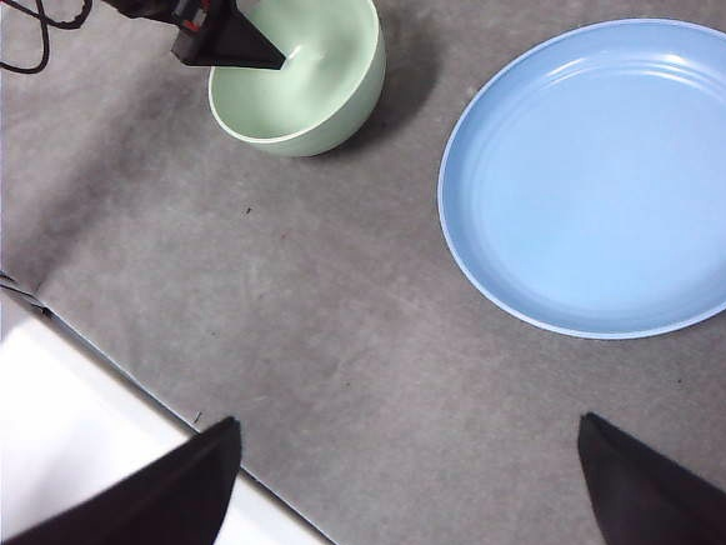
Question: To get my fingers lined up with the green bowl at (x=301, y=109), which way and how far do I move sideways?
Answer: Compared with the fingertips, the green bowl at (x=301, y=109) sits off to the side by 84 mm to the left.

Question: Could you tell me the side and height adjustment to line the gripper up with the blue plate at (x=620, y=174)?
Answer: Getting the TCP in line with the blue plate at (x=620, y=174) takes 126 mm to the right and 19 mm up.

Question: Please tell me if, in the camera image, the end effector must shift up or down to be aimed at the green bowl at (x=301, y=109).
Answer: Aiming the end effector at the green bowl at (x=301, y=109) requires, in the camera image, a move up.

